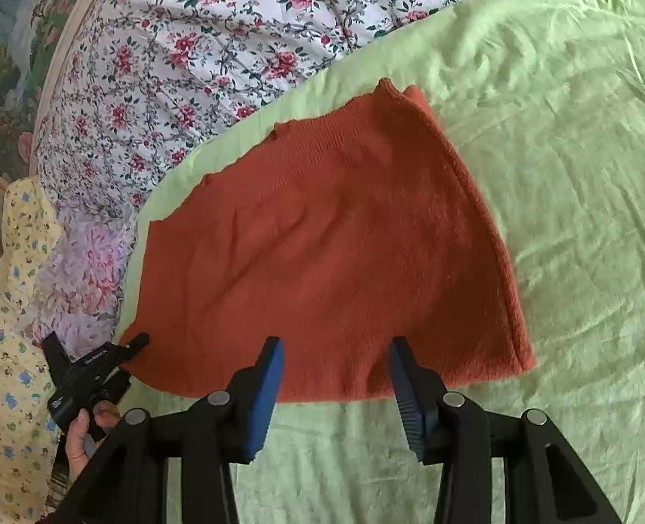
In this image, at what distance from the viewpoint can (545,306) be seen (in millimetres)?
125

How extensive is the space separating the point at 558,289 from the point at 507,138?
0.118 metres

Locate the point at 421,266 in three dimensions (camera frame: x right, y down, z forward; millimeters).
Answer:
(63, 3, 177)

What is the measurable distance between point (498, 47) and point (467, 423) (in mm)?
311

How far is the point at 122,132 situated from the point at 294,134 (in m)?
0.325

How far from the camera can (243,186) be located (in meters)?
0.331

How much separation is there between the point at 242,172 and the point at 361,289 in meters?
0.227

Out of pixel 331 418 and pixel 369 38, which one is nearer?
pixel 331 418

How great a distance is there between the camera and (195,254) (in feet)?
1.113

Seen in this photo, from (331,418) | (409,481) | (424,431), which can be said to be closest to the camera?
(424,431)

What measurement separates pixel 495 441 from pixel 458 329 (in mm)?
94

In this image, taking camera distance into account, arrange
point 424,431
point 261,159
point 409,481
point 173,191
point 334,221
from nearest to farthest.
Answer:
point 424,431
point 409,481
point 334,221
point 261,159
point 173,191

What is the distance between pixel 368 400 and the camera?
0.593ft

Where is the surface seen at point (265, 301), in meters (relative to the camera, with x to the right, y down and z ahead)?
(-0.050, 0.035, 0.251)

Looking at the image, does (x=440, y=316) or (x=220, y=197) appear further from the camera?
(x=220, y=197)

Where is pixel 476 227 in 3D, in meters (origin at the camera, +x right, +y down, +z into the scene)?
(0.091, -0.021, 0.154)

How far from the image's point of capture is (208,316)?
284 millimetres

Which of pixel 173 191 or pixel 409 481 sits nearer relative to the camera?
pixel 409 481

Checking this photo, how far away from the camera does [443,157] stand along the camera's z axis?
0.179 m

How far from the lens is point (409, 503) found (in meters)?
0.127

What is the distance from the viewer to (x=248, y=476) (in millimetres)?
204

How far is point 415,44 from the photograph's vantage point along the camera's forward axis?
0.235 metres

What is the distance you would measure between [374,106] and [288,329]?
0.222 meters
